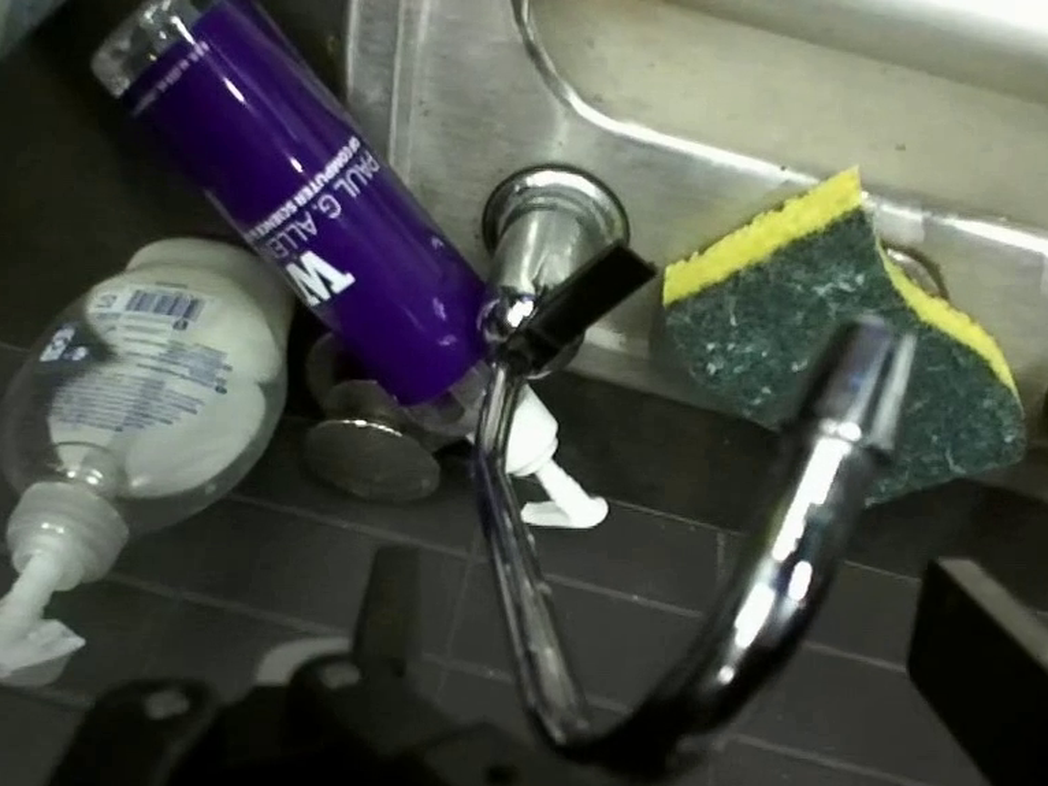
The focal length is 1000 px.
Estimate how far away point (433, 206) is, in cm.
32.8
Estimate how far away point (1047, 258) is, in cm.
30.5
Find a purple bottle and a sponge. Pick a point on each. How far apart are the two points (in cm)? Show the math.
Purple bottle: pixel (200, 66), depth ≈ 26.3 cm
Sponge: pixel (796, 271), depth ≈ 28.7 cm
Gap across the image ≈ 17.0 cm
Depth gap = 28.7 − 26.3 = 2.4 cm
Straight-line distance = √(gap across the image² + depth gap²) = √(17.0² + 2.4²) = 17.2 cm
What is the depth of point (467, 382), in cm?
31.4
